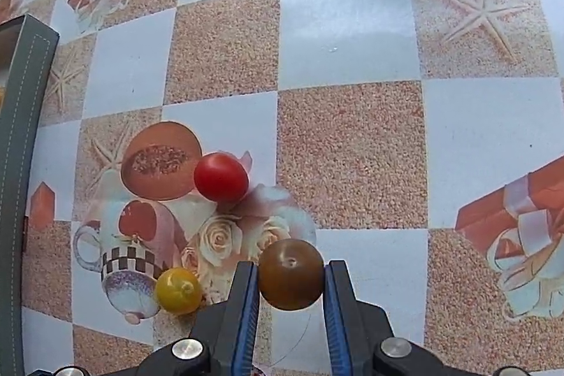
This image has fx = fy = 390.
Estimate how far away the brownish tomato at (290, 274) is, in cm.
12.1
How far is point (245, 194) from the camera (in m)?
0.173
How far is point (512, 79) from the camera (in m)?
0.149
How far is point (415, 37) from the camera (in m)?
0.166
